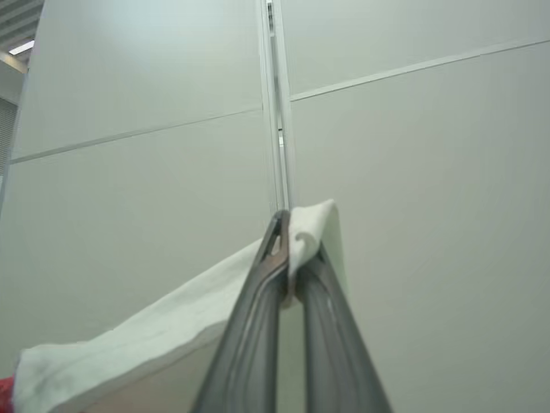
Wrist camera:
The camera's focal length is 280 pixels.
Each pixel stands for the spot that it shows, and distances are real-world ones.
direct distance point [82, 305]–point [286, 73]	0.810 meters
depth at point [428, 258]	0.577 meters
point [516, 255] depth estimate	0.522 meters
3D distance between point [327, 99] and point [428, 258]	0.444 meters
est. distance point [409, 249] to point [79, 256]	0.847 meters
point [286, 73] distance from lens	0.719 meters
